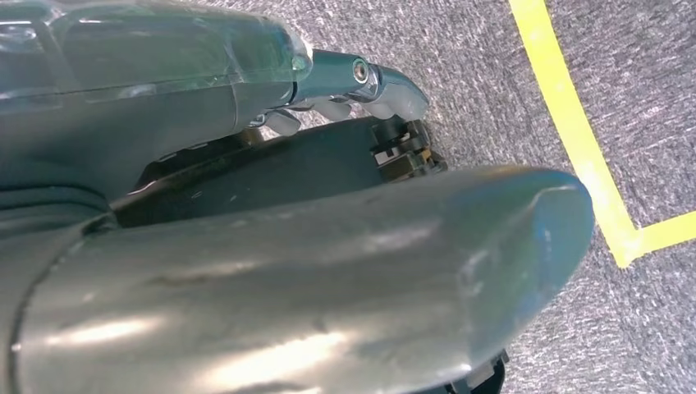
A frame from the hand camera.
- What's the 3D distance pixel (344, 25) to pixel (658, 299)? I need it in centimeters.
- around 47.2 cm
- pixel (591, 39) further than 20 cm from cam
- yes
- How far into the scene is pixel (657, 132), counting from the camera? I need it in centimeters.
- around 35.0 cm
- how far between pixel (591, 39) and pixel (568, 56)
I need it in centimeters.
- around 2.3 cm
